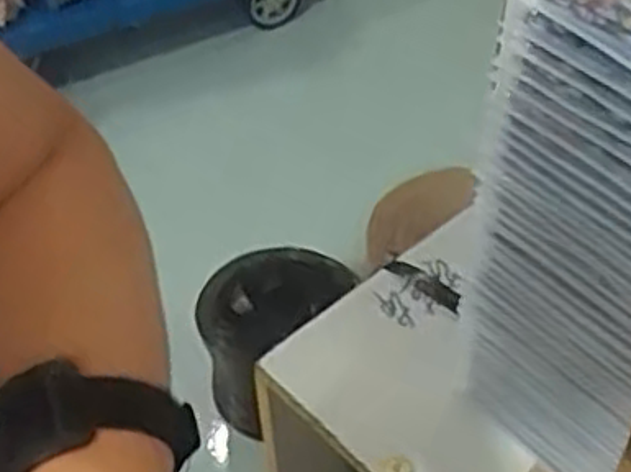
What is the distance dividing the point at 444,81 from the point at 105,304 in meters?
1.20

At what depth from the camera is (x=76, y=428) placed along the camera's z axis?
326 millimetres

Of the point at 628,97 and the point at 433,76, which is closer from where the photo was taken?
the point at 628,97

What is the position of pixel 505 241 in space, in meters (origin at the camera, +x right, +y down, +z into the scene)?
(0.135, 0.004, 0.680)

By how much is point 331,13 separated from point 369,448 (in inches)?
40.37

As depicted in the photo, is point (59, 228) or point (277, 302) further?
point (277, 302)

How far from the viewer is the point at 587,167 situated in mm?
578

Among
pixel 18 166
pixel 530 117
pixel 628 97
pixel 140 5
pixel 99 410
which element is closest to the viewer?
pixel 99 410

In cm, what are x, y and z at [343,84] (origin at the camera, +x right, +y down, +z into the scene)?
(4.7, -25.1, 159.7)

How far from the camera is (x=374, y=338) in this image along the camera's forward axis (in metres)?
0.89

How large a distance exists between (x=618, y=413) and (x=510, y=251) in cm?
14.3

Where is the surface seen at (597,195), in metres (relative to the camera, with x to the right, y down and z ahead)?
(0.172, -0.025, 0.581)

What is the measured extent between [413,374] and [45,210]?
54.3 centimetres

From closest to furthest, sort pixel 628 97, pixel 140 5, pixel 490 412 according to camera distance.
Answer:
pixel 628 97, pixel 490 412, pixel 140 5

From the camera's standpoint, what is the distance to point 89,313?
0.38m

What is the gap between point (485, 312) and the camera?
744 millimetres

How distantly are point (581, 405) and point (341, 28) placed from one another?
3.432ft

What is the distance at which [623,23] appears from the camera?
52.3 centimetres

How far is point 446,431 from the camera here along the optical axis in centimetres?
81.9

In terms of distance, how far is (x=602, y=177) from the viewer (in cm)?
57.1

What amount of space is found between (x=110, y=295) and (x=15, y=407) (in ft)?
0.20

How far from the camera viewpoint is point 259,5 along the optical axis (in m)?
1.66

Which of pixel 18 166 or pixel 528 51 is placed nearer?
pixel 18 166
